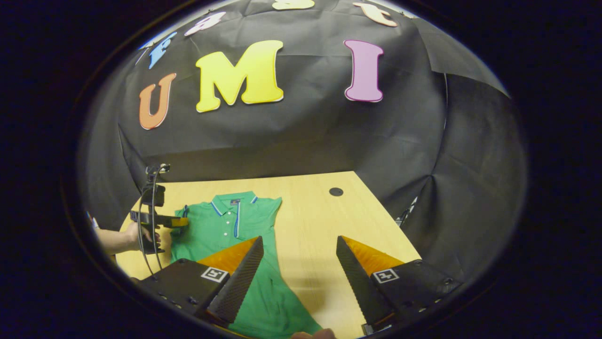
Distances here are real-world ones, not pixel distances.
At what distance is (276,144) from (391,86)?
0.553 meters

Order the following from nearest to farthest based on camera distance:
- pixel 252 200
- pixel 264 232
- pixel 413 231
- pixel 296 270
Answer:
pixel 296 270, pixel 264 232, pixel 252 200, pixel 413 231

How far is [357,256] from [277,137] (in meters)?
0.520

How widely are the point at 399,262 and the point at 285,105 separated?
547mm

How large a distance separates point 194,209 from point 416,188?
1.020 m

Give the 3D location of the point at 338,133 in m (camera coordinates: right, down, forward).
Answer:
(0.146, -0.176, 0.564)

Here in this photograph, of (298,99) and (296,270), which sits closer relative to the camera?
(296,270)

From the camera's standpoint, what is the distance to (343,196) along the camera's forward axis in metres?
0.541

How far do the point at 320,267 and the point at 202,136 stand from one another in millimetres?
644

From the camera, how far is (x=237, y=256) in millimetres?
101

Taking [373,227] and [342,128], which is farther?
[342,128]

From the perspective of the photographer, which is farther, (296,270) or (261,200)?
(261,200)

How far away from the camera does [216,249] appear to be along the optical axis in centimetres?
31.5

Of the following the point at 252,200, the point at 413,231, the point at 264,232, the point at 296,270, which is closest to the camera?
the point at 296,270

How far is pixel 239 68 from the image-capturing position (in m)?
0.382

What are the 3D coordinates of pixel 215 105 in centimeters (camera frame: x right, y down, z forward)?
(-32.2, -28.6, 44.4)

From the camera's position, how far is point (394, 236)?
0.353 meters

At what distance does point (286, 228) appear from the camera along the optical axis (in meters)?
0.412

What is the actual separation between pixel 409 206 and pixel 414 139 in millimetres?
455

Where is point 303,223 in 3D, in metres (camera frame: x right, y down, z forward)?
(0.004, 0.172, 0.430)

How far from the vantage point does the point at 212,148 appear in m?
0.529

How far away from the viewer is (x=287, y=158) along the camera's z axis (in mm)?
609

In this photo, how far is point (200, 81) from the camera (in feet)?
1.239
